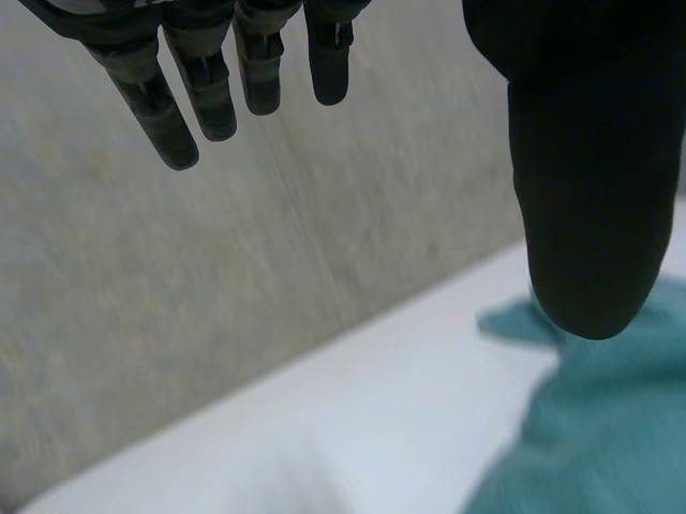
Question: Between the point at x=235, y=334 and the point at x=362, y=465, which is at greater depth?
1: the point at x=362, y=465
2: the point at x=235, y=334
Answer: 2: the point at x=235, y=334

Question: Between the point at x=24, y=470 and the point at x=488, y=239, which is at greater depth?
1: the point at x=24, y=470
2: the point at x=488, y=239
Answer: 2: the point at x=488, y=239

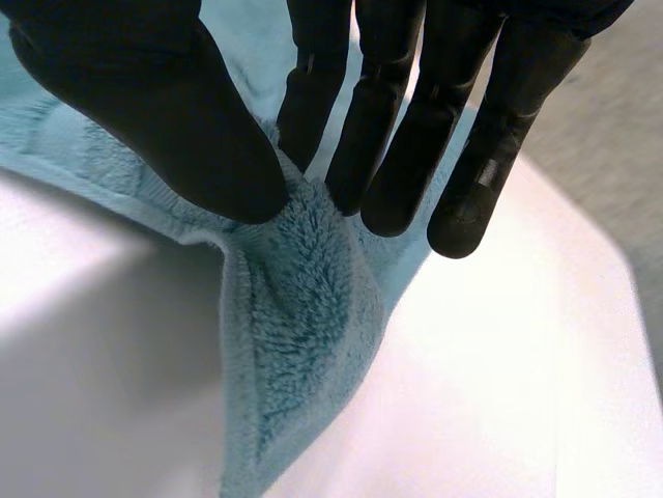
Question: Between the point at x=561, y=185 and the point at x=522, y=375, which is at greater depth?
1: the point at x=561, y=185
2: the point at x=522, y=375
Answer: 1: the point at x=561, y=185

